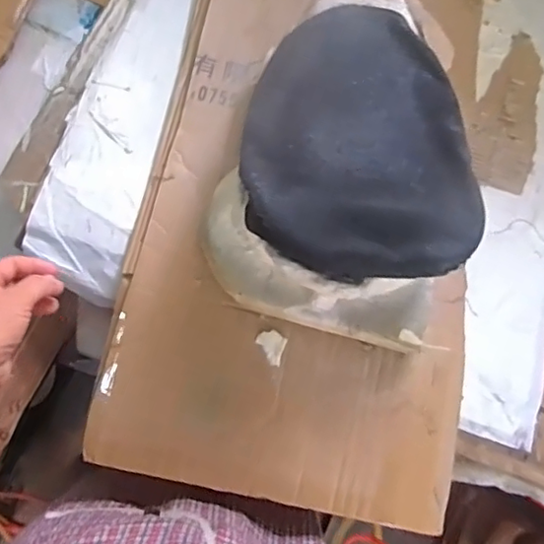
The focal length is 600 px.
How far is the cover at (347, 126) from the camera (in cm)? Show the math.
Edge pixels: (361, 5), (361, 281)
True span ≈ 26.8 cm
Span in the image = 281 - 5 = 276 px
Depth = focal length · true span / span in the image = 600 · 26.8 / 276 = 58.3 cm
